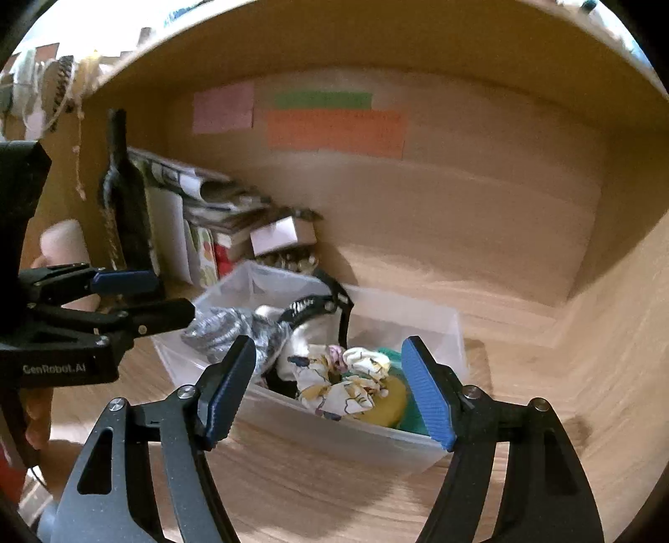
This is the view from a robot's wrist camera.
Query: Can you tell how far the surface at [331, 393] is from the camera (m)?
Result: 0.141 metres
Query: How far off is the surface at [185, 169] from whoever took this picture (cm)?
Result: 27.9 centimetres
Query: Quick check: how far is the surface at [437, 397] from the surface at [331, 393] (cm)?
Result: 7.9 centimetres
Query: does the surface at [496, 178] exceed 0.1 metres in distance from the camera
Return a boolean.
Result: True
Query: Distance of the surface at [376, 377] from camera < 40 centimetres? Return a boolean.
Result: True
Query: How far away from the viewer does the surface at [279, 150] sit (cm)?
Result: 36.3 centimetres
